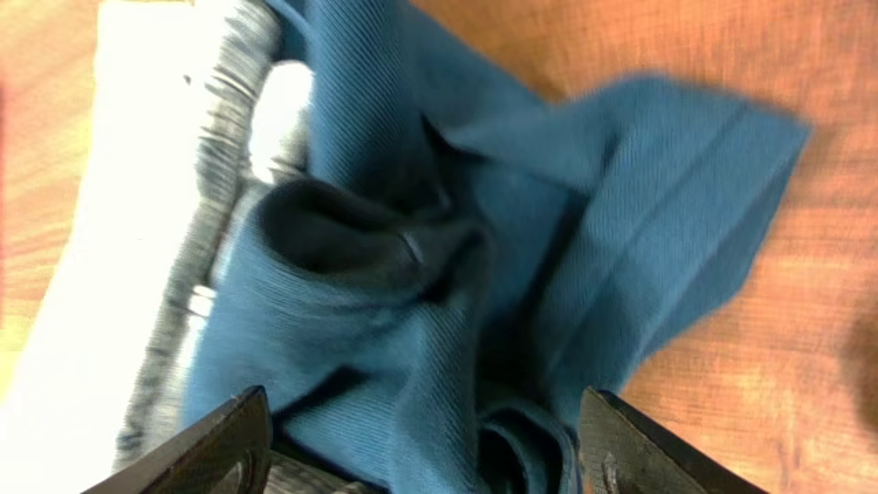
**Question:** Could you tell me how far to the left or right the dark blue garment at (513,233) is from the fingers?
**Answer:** 1.1 inches right

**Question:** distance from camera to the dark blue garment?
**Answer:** about 6.1 inches

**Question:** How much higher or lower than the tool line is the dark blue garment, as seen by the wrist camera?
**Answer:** 0.4 inches up

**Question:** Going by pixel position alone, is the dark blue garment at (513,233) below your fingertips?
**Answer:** no

